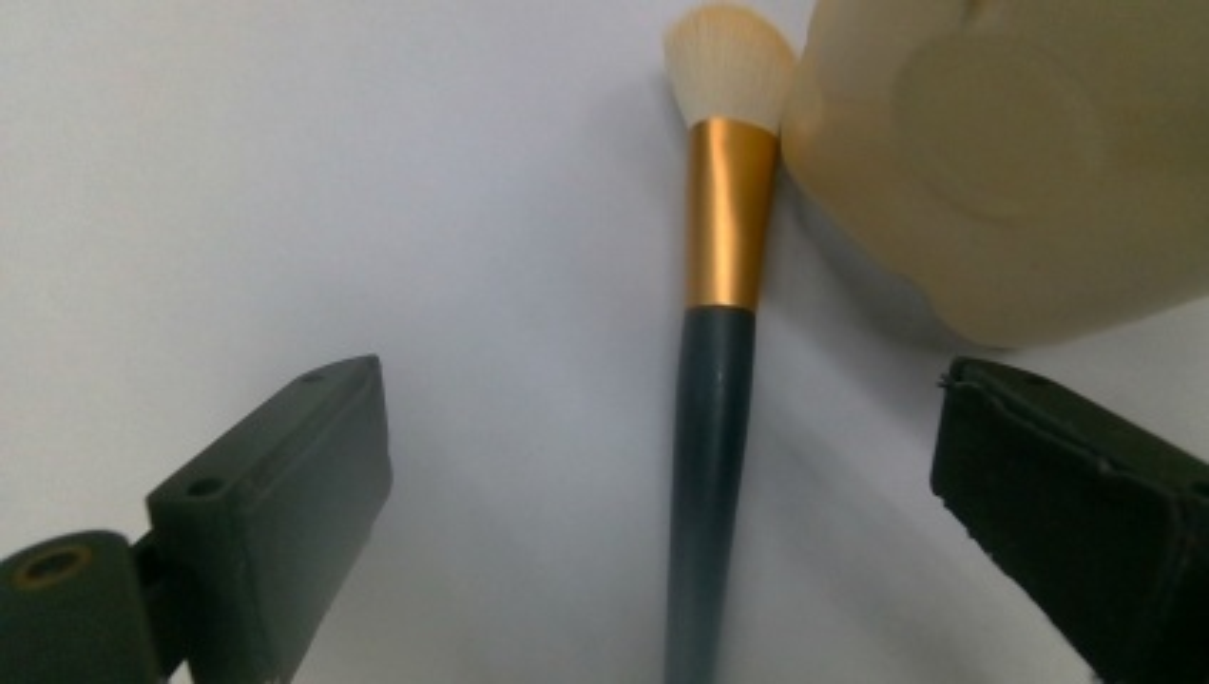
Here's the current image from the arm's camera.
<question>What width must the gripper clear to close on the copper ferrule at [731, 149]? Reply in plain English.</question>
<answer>Probably around 18 mm.</answer>
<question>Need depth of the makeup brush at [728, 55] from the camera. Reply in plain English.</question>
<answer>146 mm, roughly.</answer>
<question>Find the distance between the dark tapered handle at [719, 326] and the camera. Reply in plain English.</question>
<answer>138 mm or so.</answer>
